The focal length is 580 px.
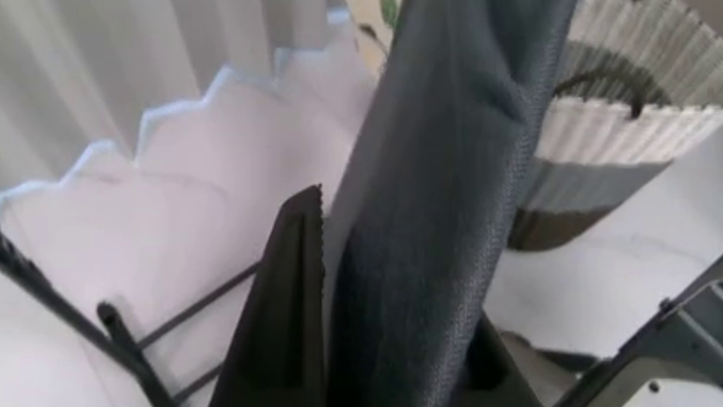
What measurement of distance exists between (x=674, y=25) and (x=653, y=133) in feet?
0.88

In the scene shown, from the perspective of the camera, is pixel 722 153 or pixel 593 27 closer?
pixel 593 27

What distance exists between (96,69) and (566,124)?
961mm

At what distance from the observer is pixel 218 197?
4.527 ft

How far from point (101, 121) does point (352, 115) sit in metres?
0.63

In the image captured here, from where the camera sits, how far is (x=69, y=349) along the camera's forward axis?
1154mm

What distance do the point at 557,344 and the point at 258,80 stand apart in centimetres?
99.2

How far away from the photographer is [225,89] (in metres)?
1.55

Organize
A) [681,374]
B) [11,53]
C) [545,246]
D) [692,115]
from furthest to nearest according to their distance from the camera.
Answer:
[545,246]
[11,53]
[692,115]
[681,374]

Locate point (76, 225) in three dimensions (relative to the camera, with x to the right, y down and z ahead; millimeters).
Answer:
(-691, 53, 1319)

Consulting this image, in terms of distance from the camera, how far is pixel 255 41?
1.46 metres

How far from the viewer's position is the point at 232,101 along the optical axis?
5.034ft

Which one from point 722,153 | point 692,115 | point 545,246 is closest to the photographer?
point 692,115

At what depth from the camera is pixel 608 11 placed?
1161 millimetres

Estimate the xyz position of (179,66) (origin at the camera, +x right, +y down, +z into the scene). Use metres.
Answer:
(-0.454, -0.340, 1.395)

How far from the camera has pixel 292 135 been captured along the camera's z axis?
1486 mm

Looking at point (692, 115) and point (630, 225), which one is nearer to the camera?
point (692, 115)

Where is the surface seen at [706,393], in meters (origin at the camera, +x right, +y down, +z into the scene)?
(0.237, 0.132, 0.417)

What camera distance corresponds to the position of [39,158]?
129.9 centimetres

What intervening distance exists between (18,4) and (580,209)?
45.58 inches

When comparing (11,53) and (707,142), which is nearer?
(11,53)

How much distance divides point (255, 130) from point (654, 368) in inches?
47.70

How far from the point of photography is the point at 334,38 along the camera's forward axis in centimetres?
164.8
